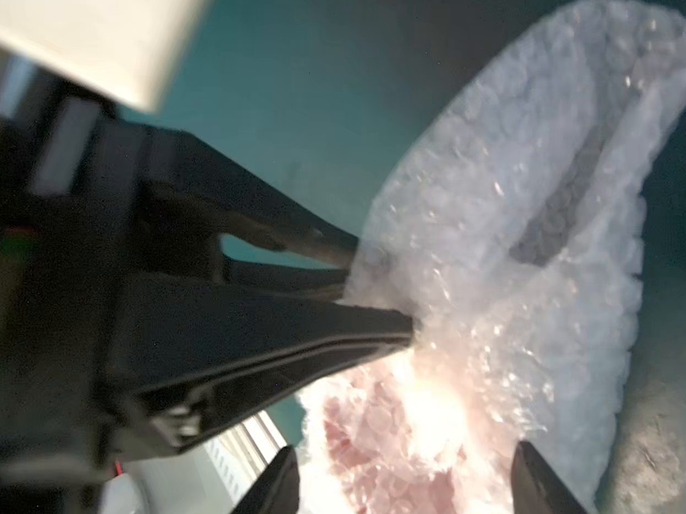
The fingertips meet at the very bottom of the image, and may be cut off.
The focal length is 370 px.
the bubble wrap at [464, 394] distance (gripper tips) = 3.5 cm
